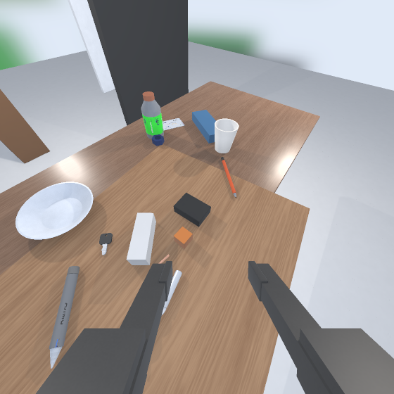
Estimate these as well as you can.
the pen @ x=229, y=177 position wrt fingertips: 7.3 centimeters right, 7.0 centimeters up, 32.8 centimeters forward
the cup position wrt fingertips: 6.5 centimeters right, 17.7 centimeters up, 35.6 centimeters forward
the box @ x=192, y=209 position wrt fingertips: 2.0 centimeters left, 0.1 centimeters up, 23.8 centimeters forward
the marker @ x=63, y=314 position wrt fingertips: 21.0 centimeters left, 13.5 centimeters down, 11.2 centimeters forward
